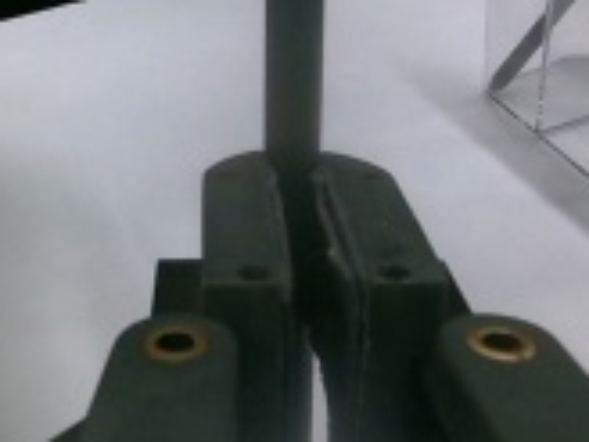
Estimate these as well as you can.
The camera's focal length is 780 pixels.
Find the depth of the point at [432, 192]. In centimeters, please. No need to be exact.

29 centimeters

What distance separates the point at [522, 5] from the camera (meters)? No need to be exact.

0.29 meters

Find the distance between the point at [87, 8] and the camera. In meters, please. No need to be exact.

0.46 meters

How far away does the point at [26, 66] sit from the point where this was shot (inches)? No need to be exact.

16 inches

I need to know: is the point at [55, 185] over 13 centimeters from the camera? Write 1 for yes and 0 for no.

1

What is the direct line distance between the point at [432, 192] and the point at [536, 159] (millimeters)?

43 millimeters

